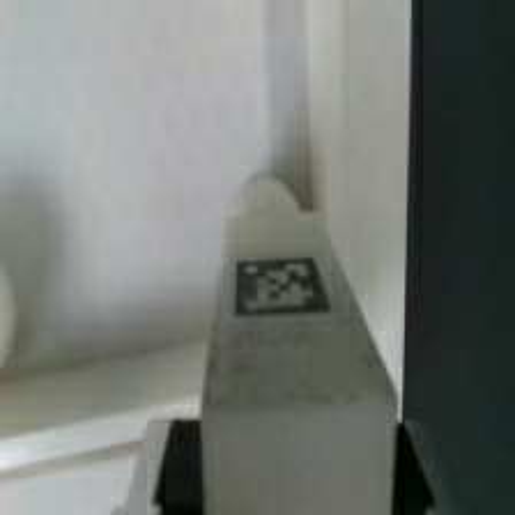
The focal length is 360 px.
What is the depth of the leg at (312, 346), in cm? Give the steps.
Real span ≈ 3.2 cm
Edge pixels: (210, 346), (375, 346)
Span in the image = 375 - 210 = 165 px
Depth = focal length · real span / span in the image = 360 · 3.2 / 165 = 7.0 cm
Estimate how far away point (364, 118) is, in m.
0.114
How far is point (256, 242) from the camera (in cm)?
10.1
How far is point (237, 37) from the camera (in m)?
0.130
